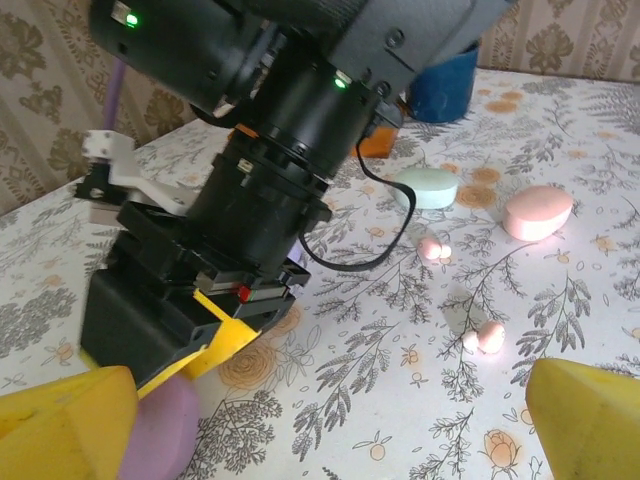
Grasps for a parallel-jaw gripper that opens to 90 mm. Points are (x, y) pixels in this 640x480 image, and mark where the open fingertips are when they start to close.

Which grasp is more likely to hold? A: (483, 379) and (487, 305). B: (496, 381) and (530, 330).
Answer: A

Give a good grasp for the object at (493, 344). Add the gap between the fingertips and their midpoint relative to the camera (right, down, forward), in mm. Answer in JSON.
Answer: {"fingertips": [[469, 345], [506, 331]], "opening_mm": 28, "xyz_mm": [108, 64, 254]}

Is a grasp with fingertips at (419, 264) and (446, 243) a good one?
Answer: Yes

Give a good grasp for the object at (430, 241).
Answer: [[426, 229], [443, 278]]

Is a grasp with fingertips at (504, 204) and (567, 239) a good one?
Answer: Yes

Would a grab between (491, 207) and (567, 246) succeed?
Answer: Yes

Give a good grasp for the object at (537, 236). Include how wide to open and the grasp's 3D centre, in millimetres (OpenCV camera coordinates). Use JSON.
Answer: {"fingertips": [[495, 210], [576, 229]], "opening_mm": 64, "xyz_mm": [181, -18, 332]}

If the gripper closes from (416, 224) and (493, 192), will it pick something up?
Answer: No

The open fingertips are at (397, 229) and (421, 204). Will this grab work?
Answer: No

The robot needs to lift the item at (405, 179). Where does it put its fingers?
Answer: [[394, 214], [424, 218]]

